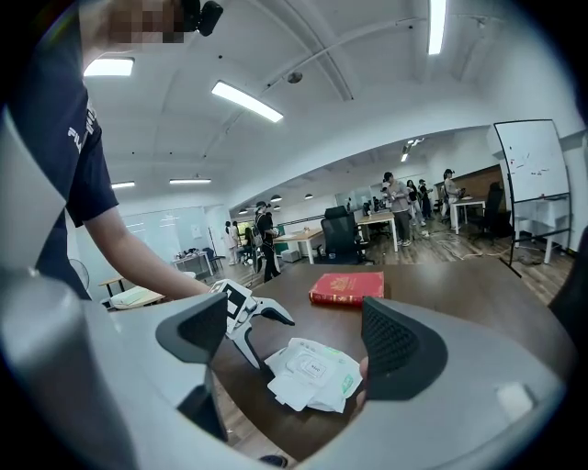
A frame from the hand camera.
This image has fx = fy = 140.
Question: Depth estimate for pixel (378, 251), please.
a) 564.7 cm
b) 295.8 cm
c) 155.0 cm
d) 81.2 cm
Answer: b)

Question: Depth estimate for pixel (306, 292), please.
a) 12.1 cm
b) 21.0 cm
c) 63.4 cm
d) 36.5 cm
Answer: c)

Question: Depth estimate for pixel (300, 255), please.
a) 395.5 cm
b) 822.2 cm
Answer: a)

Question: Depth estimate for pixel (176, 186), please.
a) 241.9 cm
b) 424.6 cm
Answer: b)

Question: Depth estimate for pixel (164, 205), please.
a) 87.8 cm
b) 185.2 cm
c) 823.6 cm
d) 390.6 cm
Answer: d)

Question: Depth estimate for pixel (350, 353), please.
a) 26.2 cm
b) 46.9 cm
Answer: a)

